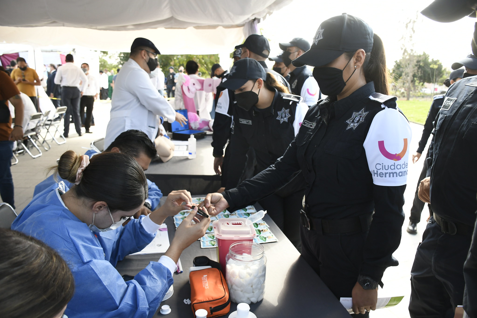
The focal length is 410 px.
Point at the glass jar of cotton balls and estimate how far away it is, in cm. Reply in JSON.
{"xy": [245, 271], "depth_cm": 107.1}
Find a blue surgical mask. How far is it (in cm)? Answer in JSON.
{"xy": [109, 227], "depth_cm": 116.1}
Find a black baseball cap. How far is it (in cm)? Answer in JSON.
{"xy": [336, 40], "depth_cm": 118.2}
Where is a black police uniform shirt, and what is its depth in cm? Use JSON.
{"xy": [348, 169], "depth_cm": 117.7}
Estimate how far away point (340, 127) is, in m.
1.21
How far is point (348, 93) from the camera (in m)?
1.26
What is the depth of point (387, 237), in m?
1.11
